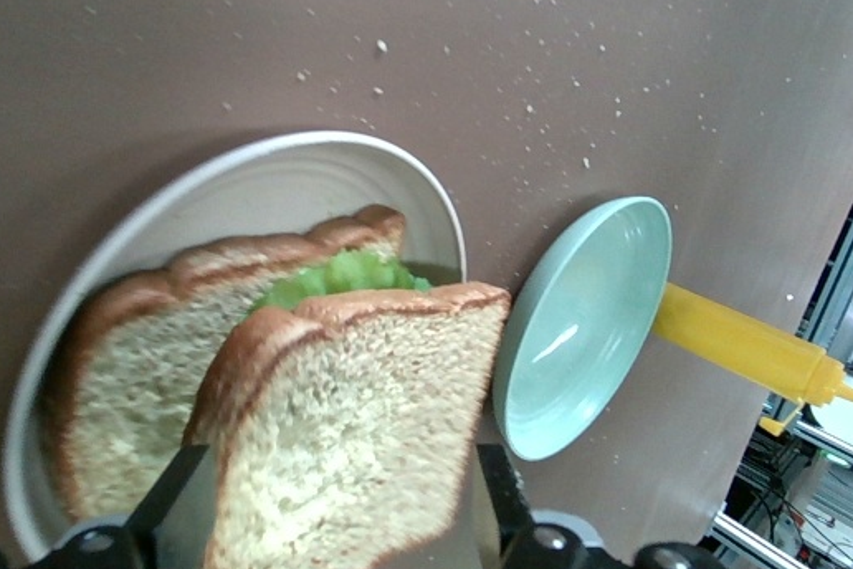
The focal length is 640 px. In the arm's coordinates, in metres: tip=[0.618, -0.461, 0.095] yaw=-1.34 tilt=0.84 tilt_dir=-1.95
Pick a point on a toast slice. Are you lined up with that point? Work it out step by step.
Toast slice: at (339, 404)
Spot straight below the gripper: (287, 420)
Gap right in the image ≈ 0.017 m
Gap up in the image ≈ -0.005 m (measured in the arm's xy plane; from this camera angle, the point appears above the landing spot)
Image right, in the arm's axes = (cos(yaw), sin(yaw)) = (cos(-1.34), sin(-1.34)) = (0.229, -0.973)
Image up, in the arm's axes = (-sin(yaw), cos(yaw)) = (0.973, 0.229)
Move = gap right * image right + gap up * image up = 0.017 * (0.229, -0.973) + (-0.005) * (0.973, 0.229) = (-0.001, -0.018) m
New position = tip + move = (0.618, -0.461) + (-0.001, -0.018) = (0.617, -0.479) m
Length of the move = sqrt((-0.001)^2 + (-0.018)^2) = 0.018 m
Lined up (within 0.02 m)? 0.018 < 0.02, so yes
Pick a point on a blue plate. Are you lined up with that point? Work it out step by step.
Blue plate: at (586, 306)
Spot straight below the gripper: (287, 420)
Gap right in the image ≈ 0.310 m
Gap up in the image ≈ -0.163 m (measured in the arm's xy plane; from this camera angle, the point appears above the landing spot)
Image right, in the arm's axes = (cos(yaw), sin(yaw)) = (cos(-1.34), sin(-1.34)) = (0.229, -0.973)
Image up, in the arm's axes = (-sin(yaw), cos(yaw)) = (0.973, 0.229)
Move = gap right * image right + gap up * image up = 0.310 * (0.229, -0.973) + (-0.163) * (0.973, 0.229) = (-0.088, -0.339) m
New position = tip + move = (0.618, -0.461) + (-0.088, -0.339) = (0.530, -0.800) m
Length of the move = sqrt((-0.088)^2 + (-0.339)^2) = 0.350 m
Lined up (within 0.02 m)? 0.350 >= 0.02, so no
